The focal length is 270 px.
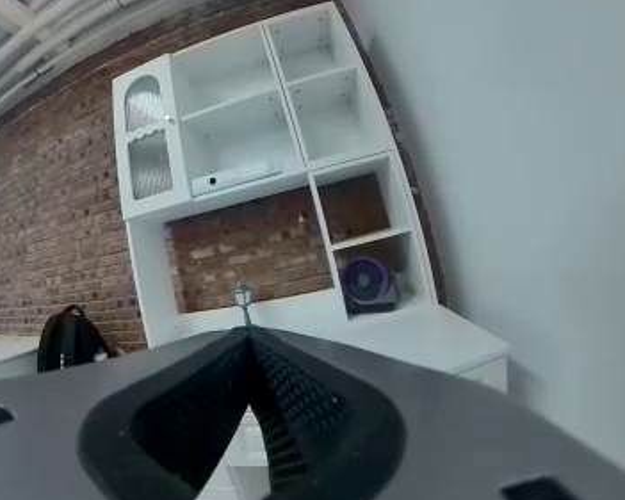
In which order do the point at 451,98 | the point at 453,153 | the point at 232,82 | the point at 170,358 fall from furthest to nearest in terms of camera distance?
1. the point at 232,82
2. the point at 453,153
3. the point at 451,98
4. the point at 170,358

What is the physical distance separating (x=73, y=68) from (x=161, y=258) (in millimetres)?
1680

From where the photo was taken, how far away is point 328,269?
48.21 inches

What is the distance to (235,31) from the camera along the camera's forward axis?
0.83 m

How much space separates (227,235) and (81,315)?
848 millimetres

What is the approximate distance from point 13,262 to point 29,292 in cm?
29.5

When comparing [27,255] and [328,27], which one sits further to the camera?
[27,255]

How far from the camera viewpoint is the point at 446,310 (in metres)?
0.84

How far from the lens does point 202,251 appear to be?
121.7 centimetres

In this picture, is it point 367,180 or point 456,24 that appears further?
point 367,180

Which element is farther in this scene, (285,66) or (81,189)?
(81,189)

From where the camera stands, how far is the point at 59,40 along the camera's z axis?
881 mm

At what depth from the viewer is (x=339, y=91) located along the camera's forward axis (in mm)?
995

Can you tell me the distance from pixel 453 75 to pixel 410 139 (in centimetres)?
43.7

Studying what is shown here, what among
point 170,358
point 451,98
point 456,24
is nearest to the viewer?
point 170,358

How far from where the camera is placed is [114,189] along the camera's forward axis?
120.9cm

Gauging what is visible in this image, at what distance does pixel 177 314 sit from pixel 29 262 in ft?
4.25

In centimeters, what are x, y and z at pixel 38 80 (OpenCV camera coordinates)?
(-202.6, -122.8, 109.6)

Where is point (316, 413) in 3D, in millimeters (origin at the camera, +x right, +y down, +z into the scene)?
(3, 49, 78)

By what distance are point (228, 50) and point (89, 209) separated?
1194 mm

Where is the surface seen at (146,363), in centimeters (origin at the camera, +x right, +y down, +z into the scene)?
(-4.9, 3.8, 7.3)

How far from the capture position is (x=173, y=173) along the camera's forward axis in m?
0.85

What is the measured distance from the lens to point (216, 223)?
1209mm
